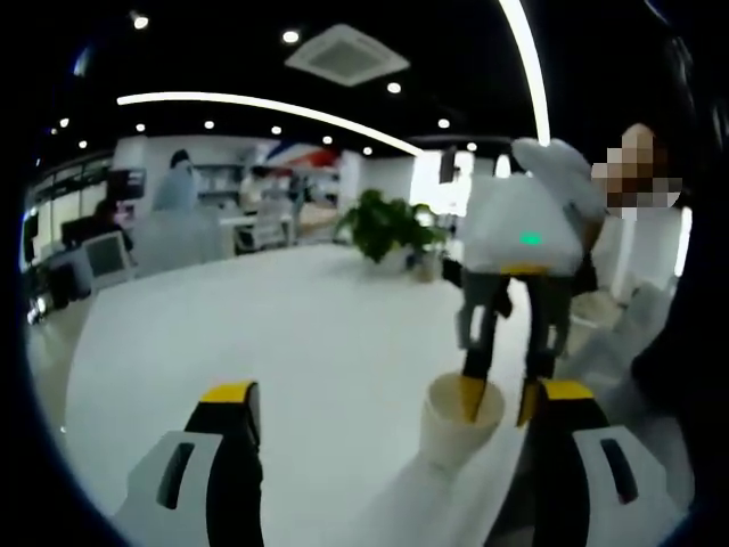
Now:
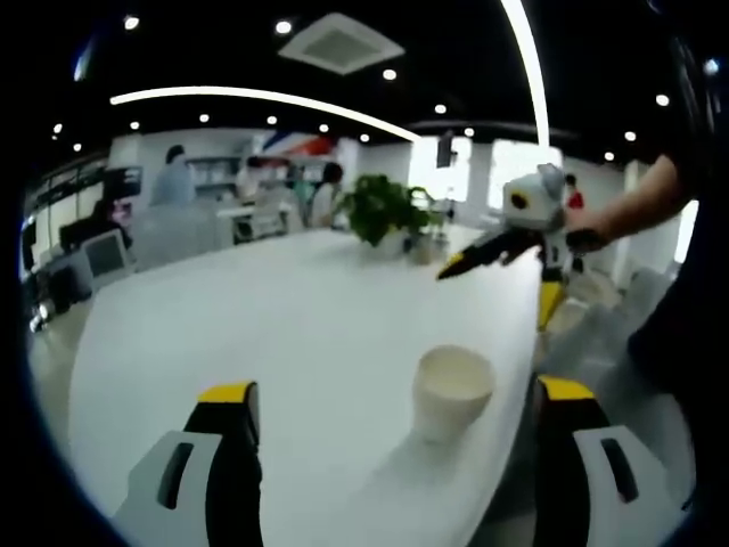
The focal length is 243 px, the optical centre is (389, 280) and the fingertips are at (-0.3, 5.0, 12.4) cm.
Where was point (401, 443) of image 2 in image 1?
[407, 464]
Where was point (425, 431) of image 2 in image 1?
[433, 455]
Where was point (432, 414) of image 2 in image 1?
[441, 440]
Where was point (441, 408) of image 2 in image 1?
[450, 436]
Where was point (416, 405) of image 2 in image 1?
[424, 428]
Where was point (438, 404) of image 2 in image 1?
[448, 432]
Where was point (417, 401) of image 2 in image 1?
[425, 425]
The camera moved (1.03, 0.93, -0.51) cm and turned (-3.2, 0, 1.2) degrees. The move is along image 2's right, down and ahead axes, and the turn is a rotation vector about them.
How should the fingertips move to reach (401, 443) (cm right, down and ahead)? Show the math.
Same point in image 1: (407, 464)
Lens distortion: too large to triangulate
Depth by eye ≈ 22.7 cm
Right of the camera ≈ 1.3 cm
Down from the camera ≈ 18.2 cm
Offset = (right, down, depth) - fingertips = (1.3, 18.2, 22.7) - (-0.3, 5.0, 12.4) = (1.6, 13.2, 10.3) cm
Between the fingers? no
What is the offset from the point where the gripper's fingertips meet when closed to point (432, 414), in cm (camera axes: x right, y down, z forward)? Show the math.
Same point in image 1: (441, 440)
Lens distortion: too large to triangulate
Depth by eye ≈ 18.3 cm
Right of the camera ≈ 3.6 cm
Down from the camera ≈ 11.4 cm
Offset = (right, down, depth) - fingertips = (3.6, 11.4, 18.3) - (-0.3, 5.0, 12.4) = (3.9, 6.4, 5.9) cm
Between the fingers? no
